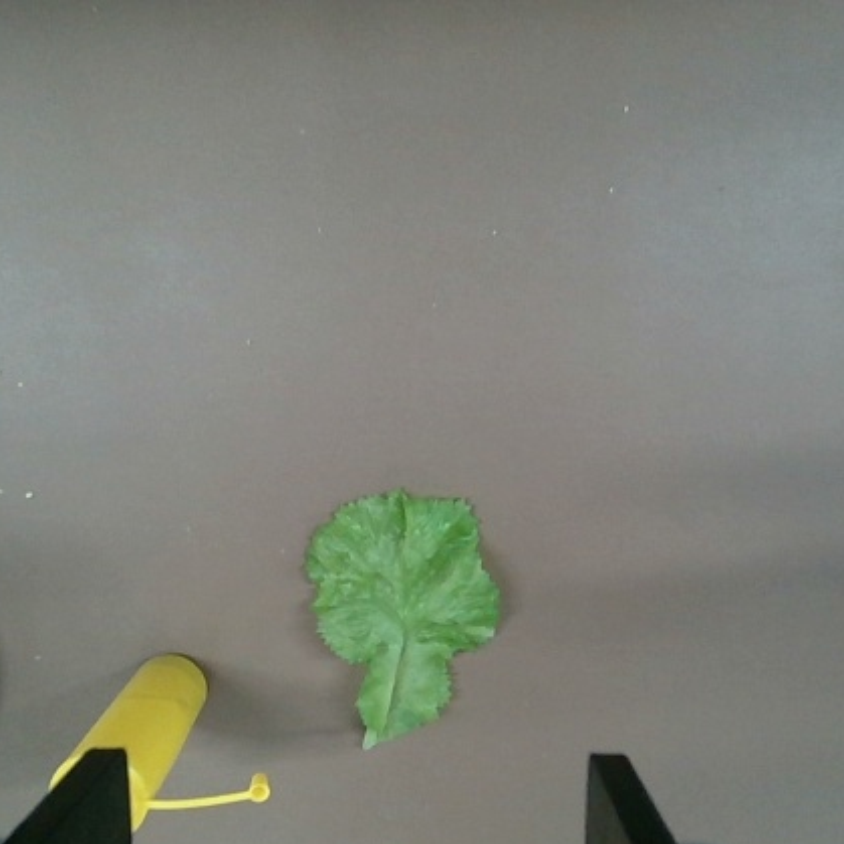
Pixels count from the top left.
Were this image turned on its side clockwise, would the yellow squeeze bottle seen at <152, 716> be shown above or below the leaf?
above
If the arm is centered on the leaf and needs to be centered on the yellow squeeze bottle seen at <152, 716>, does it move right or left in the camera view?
left
